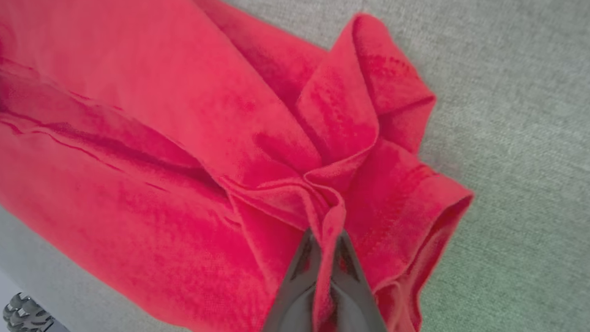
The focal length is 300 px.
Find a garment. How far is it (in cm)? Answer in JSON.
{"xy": [168, 132], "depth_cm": 13.4}
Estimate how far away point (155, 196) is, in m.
0.14
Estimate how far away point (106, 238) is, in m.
0.16
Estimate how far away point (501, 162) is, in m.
0.11
